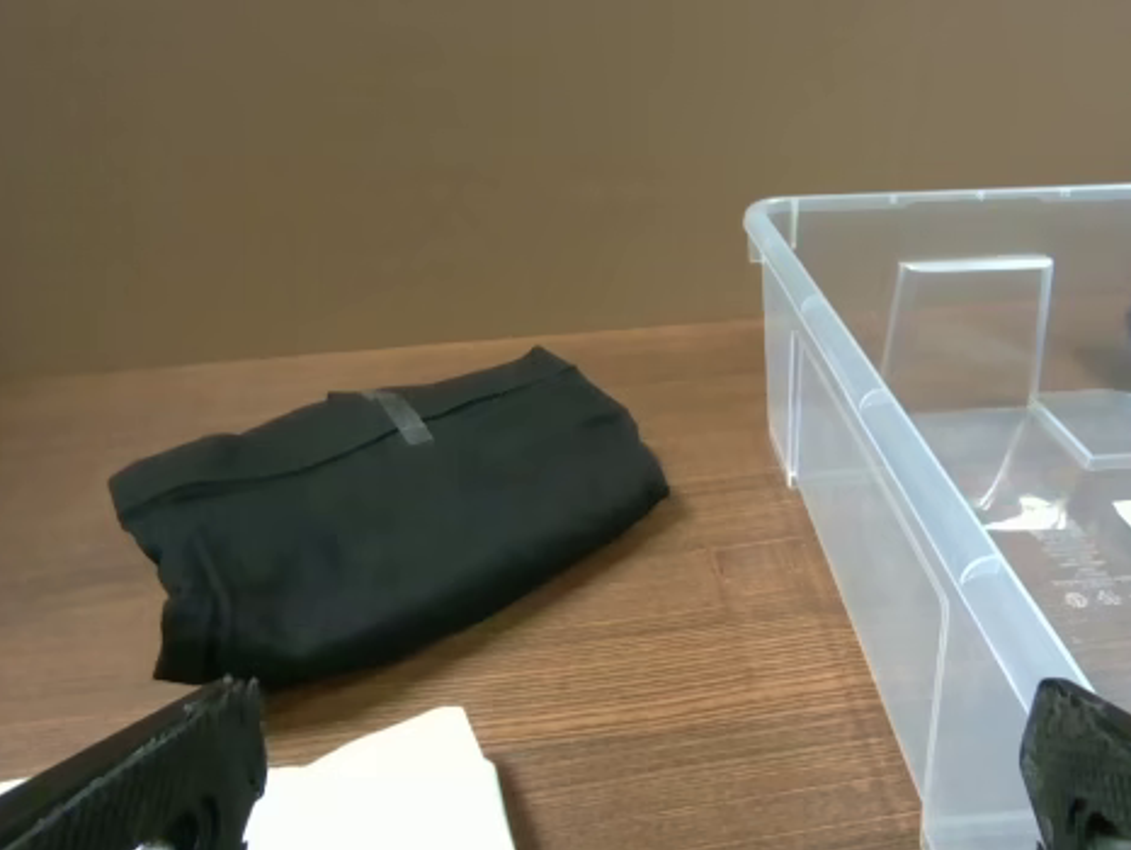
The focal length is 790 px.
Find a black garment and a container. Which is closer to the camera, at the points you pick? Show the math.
Black garment: pixel (343, 535), depth ≈ 34.4 cm
Container: pixel (1061, 350), depth ≈ 49.1 cm
Depths: 34.4 < 49.1
Answer: black garment
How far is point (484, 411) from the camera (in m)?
0.43
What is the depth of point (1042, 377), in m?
0.49
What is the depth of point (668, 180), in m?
0.57
